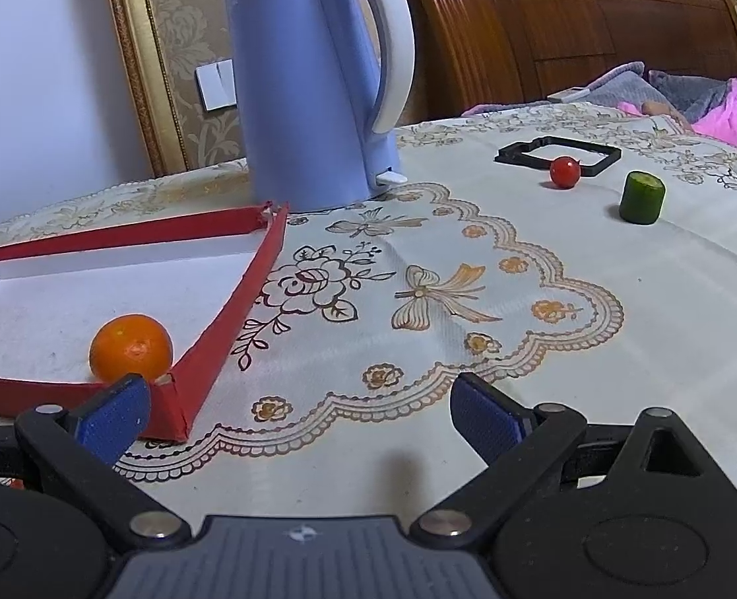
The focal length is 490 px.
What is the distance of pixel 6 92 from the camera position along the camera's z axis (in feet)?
2.395

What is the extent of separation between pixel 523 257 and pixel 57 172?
3.074 feet

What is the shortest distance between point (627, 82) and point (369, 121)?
1.082 m

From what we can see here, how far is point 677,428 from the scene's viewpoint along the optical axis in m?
0.082

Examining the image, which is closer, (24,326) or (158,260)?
(24,326)

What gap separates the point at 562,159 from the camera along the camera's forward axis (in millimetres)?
393

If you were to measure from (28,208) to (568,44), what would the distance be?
136.7 cm

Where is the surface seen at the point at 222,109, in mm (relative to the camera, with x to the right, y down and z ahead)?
(-274, -364, 868)

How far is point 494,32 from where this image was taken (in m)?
1.005

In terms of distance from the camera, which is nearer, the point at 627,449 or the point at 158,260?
the point at 627,449

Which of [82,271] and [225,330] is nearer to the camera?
[225,330]

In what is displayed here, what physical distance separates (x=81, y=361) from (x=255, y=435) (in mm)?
137

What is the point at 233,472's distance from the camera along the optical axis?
0.184 meters

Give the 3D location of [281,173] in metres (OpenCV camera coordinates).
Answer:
(-0.075, -0.111, 0.420)

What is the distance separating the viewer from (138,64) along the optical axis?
75.1 centimetres

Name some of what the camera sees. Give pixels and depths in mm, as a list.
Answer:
- tabletop [505, 323]: 248 mm
- small tomato [565, 172]: 390 mm

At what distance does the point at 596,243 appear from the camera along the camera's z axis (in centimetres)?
30.7

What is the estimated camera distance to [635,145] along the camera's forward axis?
0.479m
